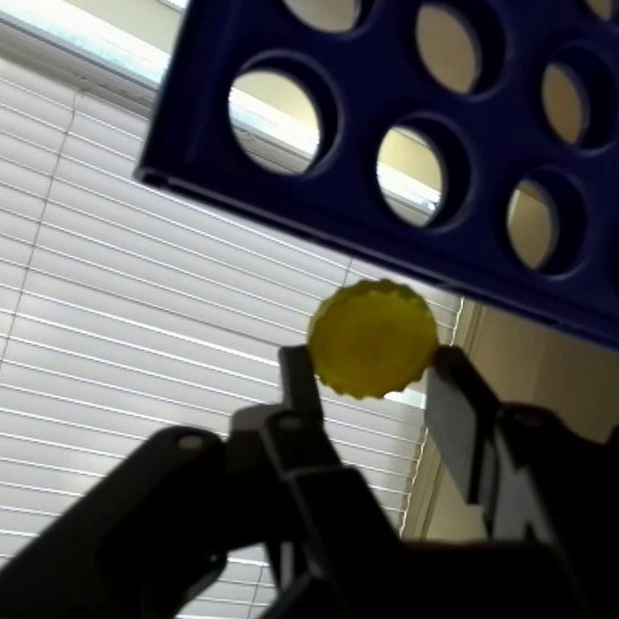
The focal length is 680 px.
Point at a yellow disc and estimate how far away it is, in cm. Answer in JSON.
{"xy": [373, 328], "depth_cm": 16.0}
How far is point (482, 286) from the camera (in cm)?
15.4
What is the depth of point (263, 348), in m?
0.727
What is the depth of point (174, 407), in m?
0.685
